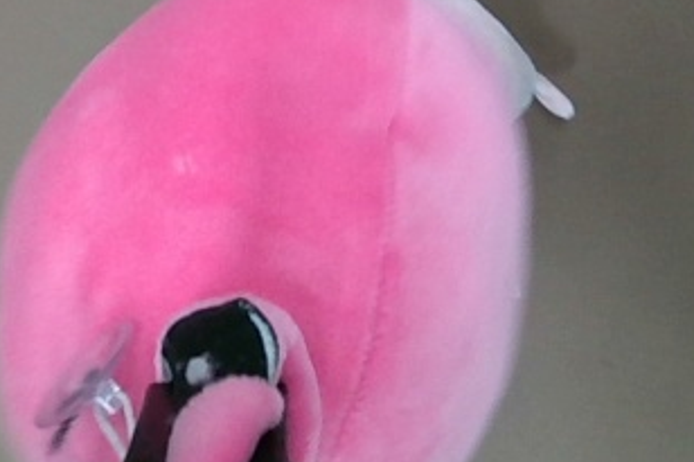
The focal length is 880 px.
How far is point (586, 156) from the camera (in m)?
0.563
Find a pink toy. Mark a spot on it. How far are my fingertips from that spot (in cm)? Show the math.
Where the fingertips would meet: pixel (216, 429), depth: about 16.4 cm
Pink toy: pixel (296, 140), depth: about 23.7 cm
Ahead = object depth - fingertip depth = 23.7 - 16.4 = 7.3 cm
Right of the fingertips: about 1.7 cm
Down from the fingertips: about -5.2 cm
Straight-line distance = sqrt(ahead^2 + right^2 + down^2) = sqrt(7.3^2 + 1.7^2 + (-5.2)^2) = 9.1 cm
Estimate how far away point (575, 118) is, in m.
0.553
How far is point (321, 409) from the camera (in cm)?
20.1
